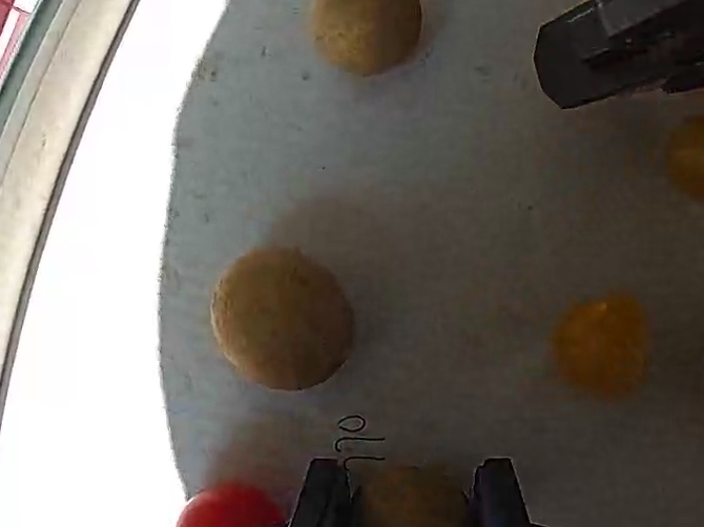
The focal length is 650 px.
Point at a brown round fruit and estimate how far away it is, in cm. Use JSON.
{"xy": [280, 308], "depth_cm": 11.5}
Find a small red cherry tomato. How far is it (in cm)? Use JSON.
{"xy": [222, 515], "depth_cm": 11.1}
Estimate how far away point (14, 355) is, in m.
0.129
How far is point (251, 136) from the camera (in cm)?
14.1
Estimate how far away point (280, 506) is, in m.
0.127
